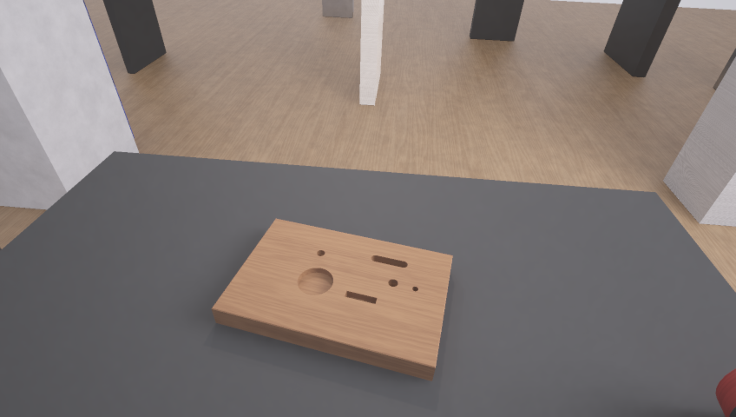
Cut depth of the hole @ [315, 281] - 0.005 m
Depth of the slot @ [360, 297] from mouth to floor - 0.005 m
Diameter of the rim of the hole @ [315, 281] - 0.025 m
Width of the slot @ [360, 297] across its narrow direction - 0.005 m
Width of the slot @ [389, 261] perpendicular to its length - 0.006 m
